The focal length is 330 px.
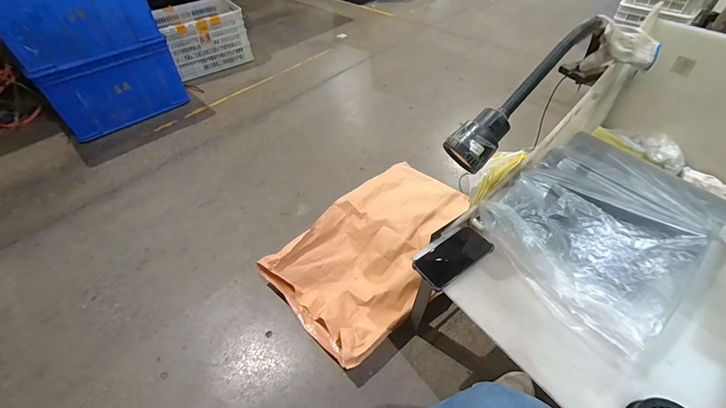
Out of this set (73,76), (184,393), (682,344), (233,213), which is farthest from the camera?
(73,76)

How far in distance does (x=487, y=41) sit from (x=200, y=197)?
1.865 m

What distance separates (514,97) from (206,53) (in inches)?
76.16

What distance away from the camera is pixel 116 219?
1.296m

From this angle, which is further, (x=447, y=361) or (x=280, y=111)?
(x=280, y=111)

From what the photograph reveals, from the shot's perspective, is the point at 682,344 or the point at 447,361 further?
the point at 447,361

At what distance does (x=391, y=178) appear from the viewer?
4.011ft

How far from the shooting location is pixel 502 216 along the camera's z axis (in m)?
0.619

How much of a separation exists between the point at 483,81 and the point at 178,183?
1.595 meters

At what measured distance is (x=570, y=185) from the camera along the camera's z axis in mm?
654

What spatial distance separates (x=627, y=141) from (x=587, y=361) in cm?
55.4

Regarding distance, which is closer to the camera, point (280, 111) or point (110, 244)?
point (110, 244)

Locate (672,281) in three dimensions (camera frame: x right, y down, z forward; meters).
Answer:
(0.498, 0.125, 0.539)

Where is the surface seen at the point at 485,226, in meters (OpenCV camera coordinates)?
(0.247, 0.046, 0.676)

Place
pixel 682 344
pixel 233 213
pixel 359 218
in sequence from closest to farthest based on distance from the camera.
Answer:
pixel 682 344
pixel 359 218
pixel 233 213

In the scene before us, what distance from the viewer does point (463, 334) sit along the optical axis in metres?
0.944

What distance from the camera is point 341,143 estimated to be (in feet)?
5.075

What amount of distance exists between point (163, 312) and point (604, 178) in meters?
1.205

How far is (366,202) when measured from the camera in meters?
1.149

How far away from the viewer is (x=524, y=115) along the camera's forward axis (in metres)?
1.244

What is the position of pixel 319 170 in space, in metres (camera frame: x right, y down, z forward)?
(-0.183, -0.139, 1.405)

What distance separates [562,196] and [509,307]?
23.8 cm

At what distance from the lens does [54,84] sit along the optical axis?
58.83 inches
